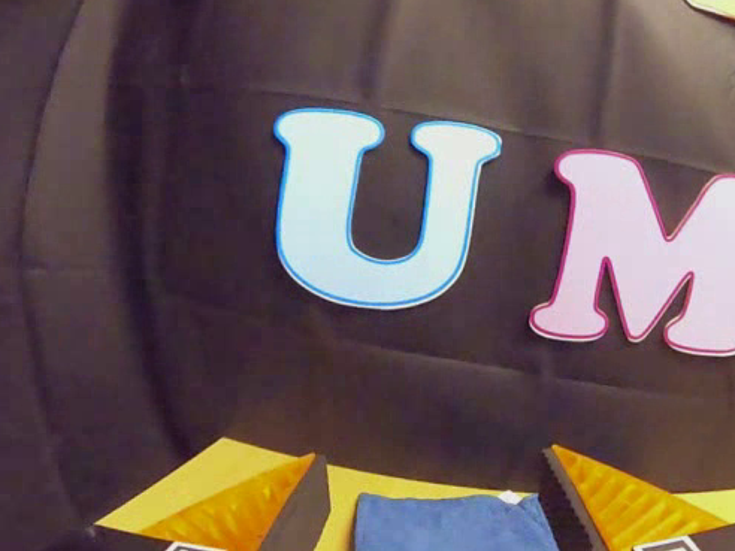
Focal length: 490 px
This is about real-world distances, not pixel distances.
point (701,372)–point (266,60) distance = 0.820m.
depth reading for point (126,81) = 0.655m.
point (631,397) depth from viewpoint = 0.575m.
viewer distance to point (701,372) = 0.555m.
distance camera to point (365,371) = 0.639m.
distance camera to point (638,173) = 0.558m.
